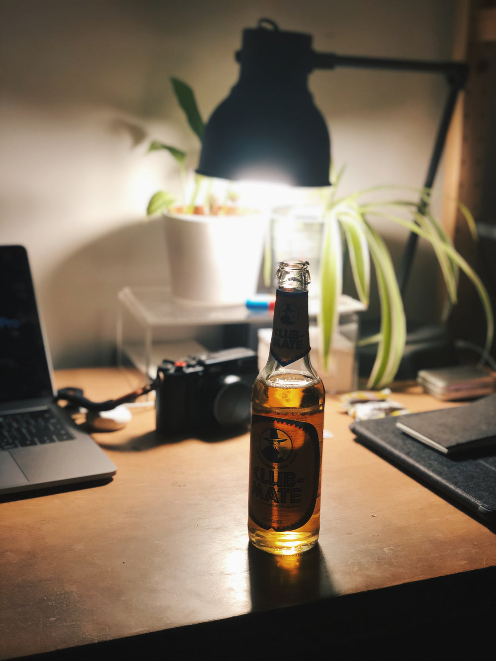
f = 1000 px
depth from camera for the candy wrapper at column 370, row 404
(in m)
1.143 m.
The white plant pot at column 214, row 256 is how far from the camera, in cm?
116.5 cm.
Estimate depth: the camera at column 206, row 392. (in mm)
1065 mm.
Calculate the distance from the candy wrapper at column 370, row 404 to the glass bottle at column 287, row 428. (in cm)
33.2 cm.
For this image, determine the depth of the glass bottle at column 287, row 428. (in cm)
82.9 cm.
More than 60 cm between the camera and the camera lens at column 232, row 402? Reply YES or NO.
YES.
